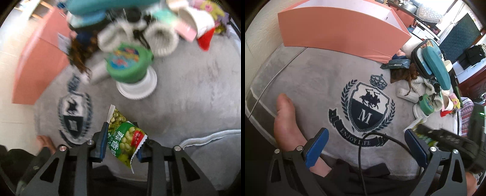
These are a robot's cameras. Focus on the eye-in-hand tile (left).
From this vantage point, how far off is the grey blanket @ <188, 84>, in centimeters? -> I'd estimate 10.6 centimeters.
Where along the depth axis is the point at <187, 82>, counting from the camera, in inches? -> 4.2 inches from the camera.
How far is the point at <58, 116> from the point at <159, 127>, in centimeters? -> Close to 25.2 centimeters.
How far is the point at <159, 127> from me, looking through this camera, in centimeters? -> Roughly 12.0 centimeters.
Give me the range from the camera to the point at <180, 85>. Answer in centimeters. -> I'd say 11.1 centimeters.
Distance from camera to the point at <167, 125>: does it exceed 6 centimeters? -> Yes.
